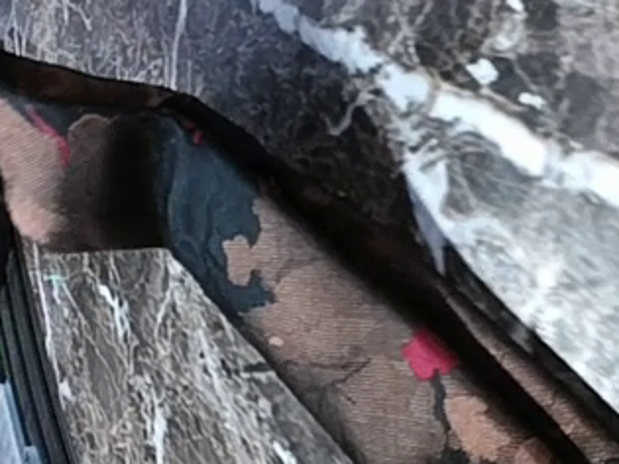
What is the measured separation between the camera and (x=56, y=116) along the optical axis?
120mm

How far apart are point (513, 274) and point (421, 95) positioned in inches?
1.35

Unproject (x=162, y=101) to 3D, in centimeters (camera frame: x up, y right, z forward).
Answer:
(2.6, -3.0, 13.3)

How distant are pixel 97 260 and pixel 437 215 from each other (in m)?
0.16

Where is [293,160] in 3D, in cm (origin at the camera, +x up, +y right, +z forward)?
(1.4, -0.3, 13.6)

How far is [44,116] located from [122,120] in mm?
16

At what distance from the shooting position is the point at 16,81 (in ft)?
0.40

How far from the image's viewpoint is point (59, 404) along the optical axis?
272mm

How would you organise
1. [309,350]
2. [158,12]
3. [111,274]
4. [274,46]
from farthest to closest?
[111,274], [158,12], [274,46], [309,350]

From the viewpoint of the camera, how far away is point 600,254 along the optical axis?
0.269 ft

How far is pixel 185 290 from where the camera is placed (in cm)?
17.5

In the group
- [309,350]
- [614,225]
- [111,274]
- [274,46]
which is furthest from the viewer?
[111,274]

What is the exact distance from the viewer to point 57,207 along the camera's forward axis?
0.424 feet

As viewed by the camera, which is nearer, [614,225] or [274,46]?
[614,225]

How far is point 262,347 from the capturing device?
11.7 cm

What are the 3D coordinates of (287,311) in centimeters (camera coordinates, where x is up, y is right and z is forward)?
(-1.3, -0.4, 11.1)

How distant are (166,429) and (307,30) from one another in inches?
4.64

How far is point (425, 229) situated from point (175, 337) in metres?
0.10

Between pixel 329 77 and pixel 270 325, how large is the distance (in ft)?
0.16

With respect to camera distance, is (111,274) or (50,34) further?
(50,34)

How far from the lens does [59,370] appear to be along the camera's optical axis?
27.1cm

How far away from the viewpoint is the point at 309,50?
133mm

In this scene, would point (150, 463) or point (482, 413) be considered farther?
point (150, 463)
